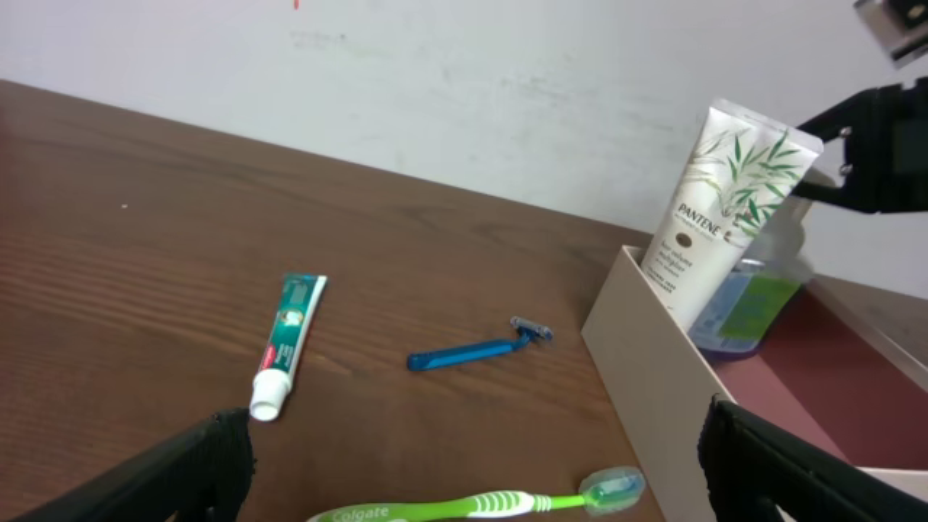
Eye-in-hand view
Could a small leftward step, from the camera's view, help line the gripper up with the toothpaste tube?
Answer: yes
To bring the toothpaste tube and the gripper together by moving only the gripper, which way should it go in the camera view: left or right?
Answer: left
